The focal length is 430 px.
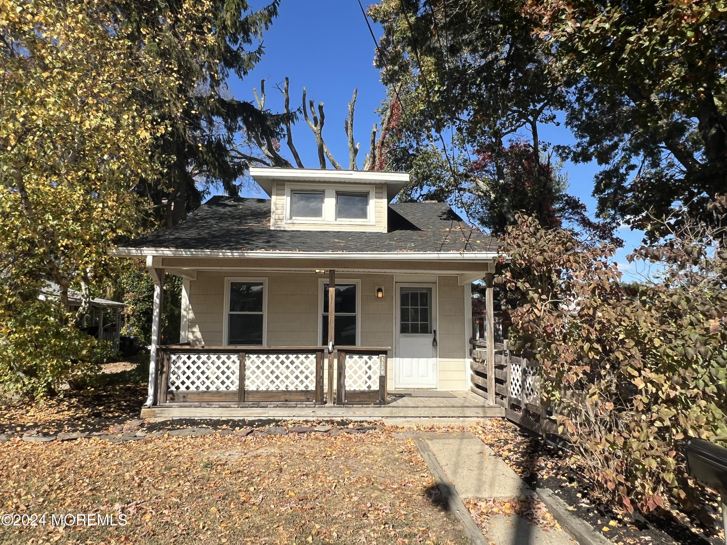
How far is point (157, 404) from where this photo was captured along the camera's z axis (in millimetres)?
7430

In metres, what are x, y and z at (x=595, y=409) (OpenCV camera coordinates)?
(2.18, 1.29, 4.06)

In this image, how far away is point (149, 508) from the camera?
399 centimetres

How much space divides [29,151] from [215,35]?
10821 mm

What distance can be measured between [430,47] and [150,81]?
6349 mm

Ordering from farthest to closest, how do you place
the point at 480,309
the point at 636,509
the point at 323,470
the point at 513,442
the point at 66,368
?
the point at 480,309, the point at 66,368, the point at 513,442, the point at 323,470, the point at 636,509

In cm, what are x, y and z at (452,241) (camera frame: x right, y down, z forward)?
(178, -62, 866)

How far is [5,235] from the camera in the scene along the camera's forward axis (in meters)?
7.10

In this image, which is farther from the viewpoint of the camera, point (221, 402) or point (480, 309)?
point (480, 309)

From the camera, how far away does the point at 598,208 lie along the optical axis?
15250 mm

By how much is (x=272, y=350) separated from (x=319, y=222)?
338 centimetres

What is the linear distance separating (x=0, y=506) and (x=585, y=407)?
558 centimetres

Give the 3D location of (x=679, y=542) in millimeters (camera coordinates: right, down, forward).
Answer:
(2520, 2153, 3453)

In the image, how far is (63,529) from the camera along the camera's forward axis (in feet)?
11.9

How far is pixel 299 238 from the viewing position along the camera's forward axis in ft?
28.8

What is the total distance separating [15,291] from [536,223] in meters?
8.91

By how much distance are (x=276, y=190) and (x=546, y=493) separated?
7876mm

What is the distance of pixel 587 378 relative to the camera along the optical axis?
4.34m

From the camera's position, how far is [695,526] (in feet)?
12.2

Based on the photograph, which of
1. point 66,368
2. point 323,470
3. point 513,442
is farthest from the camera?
point 66,368

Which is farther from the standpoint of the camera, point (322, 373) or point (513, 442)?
point (322, 373)

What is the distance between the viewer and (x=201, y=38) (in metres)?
12.8

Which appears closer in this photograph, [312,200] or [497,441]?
[497,441]
